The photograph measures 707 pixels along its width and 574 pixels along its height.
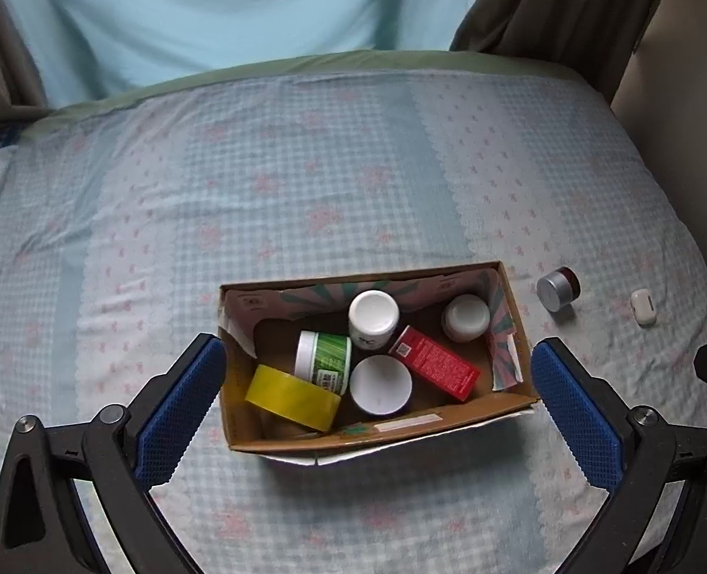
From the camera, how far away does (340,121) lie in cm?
57.8

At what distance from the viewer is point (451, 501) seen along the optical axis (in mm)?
370

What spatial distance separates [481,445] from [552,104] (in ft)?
2.190

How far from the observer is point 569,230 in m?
0.505

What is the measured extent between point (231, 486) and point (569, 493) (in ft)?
1.382

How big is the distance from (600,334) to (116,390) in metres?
0.694

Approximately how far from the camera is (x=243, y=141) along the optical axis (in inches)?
22.10

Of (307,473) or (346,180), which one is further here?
(346,180)

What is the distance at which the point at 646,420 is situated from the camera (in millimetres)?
61

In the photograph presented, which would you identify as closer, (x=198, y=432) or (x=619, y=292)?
(x=198, y=432)

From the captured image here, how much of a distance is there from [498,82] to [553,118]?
5.55 inches

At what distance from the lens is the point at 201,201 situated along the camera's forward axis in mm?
515

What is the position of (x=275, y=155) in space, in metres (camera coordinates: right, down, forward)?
(-0.129, -0.210, 0.550)

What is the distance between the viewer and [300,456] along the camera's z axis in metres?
0.317

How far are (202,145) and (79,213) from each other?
0.268m

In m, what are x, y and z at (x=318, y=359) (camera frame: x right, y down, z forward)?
(-0.036, 0.076, 0.373)

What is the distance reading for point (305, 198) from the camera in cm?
52.0

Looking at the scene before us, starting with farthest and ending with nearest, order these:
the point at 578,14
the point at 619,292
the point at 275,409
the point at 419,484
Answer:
the point at 578,14 → the point at 619,292 → the point at 419,484 → the point at 275,409

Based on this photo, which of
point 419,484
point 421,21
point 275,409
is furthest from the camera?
point 421,21

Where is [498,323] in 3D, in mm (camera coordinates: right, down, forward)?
(169, 46, 402)

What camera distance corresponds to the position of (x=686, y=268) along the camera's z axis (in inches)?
18.42

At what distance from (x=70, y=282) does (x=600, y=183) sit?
947 mm

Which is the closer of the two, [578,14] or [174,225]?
[174,225]
